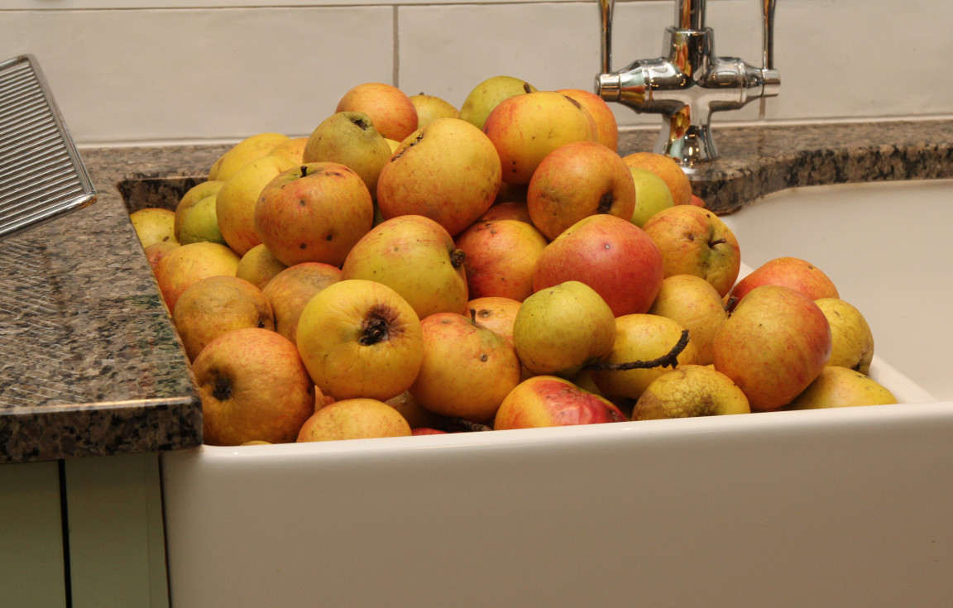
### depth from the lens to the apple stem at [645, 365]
73.8 cm

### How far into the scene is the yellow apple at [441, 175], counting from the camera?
83.4 cm

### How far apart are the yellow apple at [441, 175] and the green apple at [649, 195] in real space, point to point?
16.1 cm

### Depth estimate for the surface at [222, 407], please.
72.4 cm

